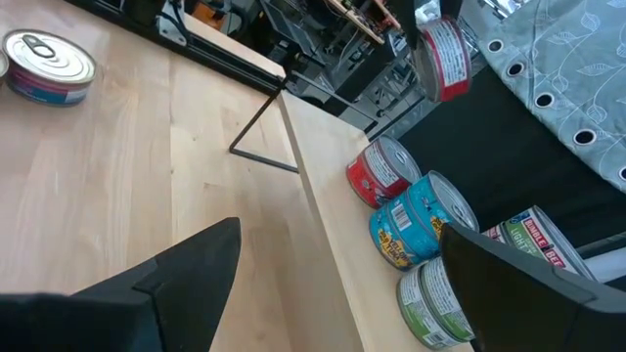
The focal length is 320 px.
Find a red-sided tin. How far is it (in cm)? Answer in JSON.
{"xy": [442, 59], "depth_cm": 30.1}
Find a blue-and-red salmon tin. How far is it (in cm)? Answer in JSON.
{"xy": [407, 223], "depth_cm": 35.0}
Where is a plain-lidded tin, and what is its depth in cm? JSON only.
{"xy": [51, 74], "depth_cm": 35.2}
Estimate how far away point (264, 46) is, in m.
2.119
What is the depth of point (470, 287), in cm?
8.9
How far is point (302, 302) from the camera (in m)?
0.444
